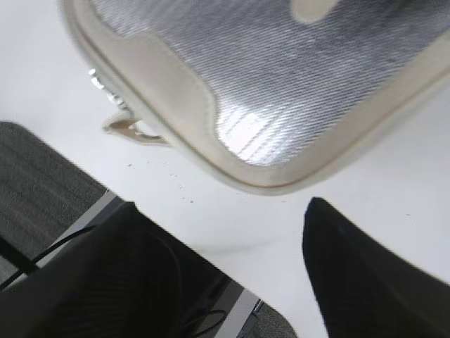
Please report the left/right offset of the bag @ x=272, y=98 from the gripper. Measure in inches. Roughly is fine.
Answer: 1 in right, approximately.
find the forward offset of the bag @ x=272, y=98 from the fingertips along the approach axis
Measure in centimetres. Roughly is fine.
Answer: The bag @ x=272, y=98: 5 cm.
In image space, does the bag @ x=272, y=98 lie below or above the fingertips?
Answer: The bag @ x=272, y=98 appears above the fingertips in the picture.
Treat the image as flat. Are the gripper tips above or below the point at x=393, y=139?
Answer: The gripper tips appear below the point at x=393, y=139 in the image.
